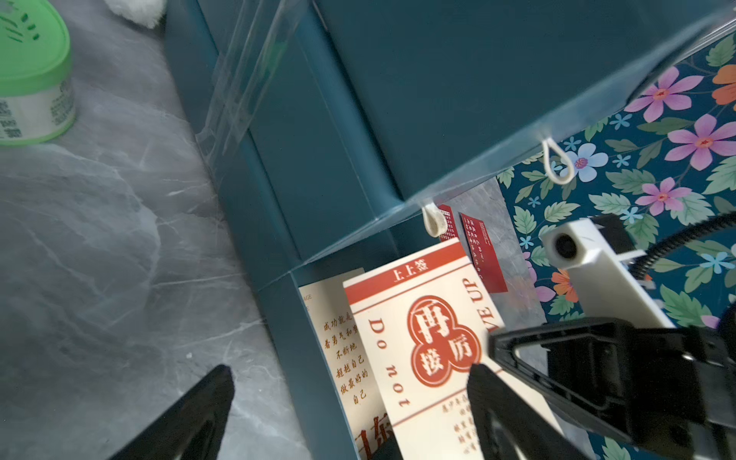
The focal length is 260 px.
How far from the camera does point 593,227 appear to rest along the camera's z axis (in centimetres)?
19.4

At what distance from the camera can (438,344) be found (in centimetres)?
17.2

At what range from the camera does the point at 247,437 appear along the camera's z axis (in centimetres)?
16.7

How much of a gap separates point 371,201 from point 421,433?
0.141m

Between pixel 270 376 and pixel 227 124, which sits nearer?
pixel 227 124

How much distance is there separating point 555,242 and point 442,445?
0.563 ft

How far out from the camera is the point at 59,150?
0.517 ft

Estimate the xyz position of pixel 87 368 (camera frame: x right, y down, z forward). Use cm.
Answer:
(-14.2, 6.8, 13.5)

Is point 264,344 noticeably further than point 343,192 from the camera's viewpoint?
Yes

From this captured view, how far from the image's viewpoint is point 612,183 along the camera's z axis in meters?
0.588

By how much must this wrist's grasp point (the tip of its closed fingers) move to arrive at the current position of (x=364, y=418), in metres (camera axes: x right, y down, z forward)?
(0.007, 0.101, 0.126)

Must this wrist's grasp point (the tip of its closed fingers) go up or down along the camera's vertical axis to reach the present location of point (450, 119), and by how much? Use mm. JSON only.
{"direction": "up", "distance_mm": 83}

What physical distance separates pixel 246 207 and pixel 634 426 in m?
0.262

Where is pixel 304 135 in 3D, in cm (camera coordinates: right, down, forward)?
(-2.4, -4.1, 11.8)

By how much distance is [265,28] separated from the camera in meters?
0.119

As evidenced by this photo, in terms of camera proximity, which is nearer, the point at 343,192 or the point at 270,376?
the point at 343,192

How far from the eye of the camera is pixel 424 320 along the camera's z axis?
0.576 feet

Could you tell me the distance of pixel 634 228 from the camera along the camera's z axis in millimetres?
554

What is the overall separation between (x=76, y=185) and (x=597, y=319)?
0.344m

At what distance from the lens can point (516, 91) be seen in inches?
2.62

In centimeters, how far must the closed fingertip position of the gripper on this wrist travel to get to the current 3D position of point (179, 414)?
5.5

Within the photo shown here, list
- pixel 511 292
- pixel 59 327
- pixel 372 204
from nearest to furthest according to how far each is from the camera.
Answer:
1. pixel 372 204
2. pixel 59 327
3. pixel 511 292

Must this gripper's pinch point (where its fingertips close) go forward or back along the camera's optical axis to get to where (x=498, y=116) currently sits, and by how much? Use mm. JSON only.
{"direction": "back", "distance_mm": 25}

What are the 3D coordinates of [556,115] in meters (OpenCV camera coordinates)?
(0.053, -0.029, 0.068)

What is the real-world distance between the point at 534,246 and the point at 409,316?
2.252 feet

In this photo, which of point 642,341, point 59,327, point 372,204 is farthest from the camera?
point 642,341

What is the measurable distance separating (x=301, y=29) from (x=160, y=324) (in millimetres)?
174
